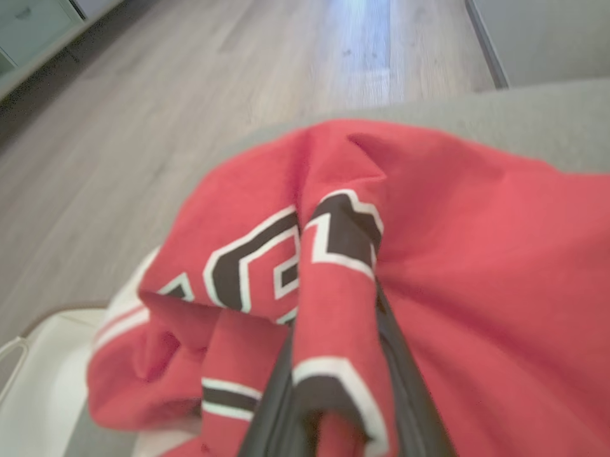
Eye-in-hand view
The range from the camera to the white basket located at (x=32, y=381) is 0.504 meters.
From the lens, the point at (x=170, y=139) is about 1.043 meters away.
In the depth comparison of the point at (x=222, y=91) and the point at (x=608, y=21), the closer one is the point at (x=608, y=21).
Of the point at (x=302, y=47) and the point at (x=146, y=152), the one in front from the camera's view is the point at (x=146, y=152).
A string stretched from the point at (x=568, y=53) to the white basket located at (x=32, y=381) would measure 0.934 meters.
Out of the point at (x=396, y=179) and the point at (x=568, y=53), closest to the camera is the point at (x=396, y=179).
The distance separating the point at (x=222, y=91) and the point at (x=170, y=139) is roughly 0.258 meters.
